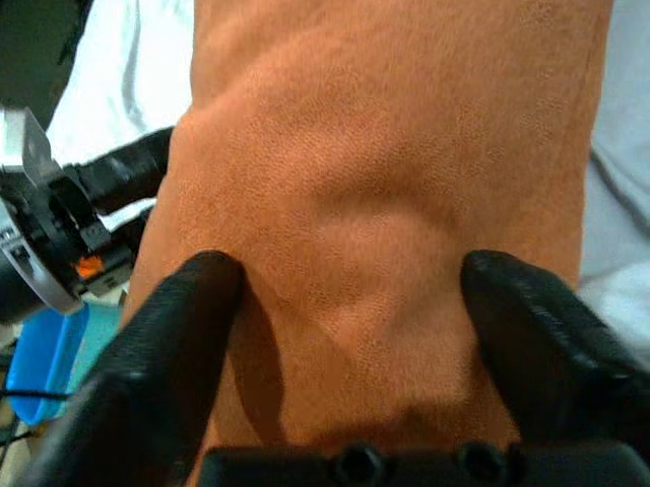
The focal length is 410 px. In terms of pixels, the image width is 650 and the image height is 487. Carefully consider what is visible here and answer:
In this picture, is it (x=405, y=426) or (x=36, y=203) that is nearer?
(x=405, y=426)

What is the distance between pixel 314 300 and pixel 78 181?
148 millimetres

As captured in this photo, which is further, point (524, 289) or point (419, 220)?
point (419, 220)

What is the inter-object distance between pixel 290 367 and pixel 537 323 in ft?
0.180

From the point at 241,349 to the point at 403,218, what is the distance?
5.1cm

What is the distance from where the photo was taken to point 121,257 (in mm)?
189

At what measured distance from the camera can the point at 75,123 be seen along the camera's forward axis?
1.550ft

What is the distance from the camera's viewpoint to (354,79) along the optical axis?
0.100 meters

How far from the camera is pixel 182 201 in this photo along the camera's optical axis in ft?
0.370

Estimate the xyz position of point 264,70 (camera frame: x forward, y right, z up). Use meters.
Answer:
(0.111, -0.016, 0.046)

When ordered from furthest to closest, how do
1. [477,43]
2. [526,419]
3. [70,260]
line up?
[70,260] → [477,43] → [526,419]

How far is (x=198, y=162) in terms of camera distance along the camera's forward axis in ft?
0.365

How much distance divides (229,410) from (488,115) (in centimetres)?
9.6

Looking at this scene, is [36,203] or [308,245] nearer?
[308,245]

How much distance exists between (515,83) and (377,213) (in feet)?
0.155

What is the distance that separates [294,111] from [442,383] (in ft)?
0.244

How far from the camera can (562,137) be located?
0.347ft

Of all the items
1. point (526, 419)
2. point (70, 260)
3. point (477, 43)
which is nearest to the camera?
point (526, 419)

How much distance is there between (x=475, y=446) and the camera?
58 millimetres

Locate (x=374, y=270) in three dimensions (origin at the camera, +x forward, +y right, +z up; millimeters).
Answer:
(102, 13, -8)

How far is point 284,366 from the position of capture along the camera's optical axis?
9.9 cm

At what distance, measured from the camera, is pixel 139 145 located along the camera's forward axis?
198mm

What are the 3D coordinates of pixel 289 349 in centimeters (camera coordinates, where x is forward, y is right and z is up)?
(9.9, -0.8, -2.7)
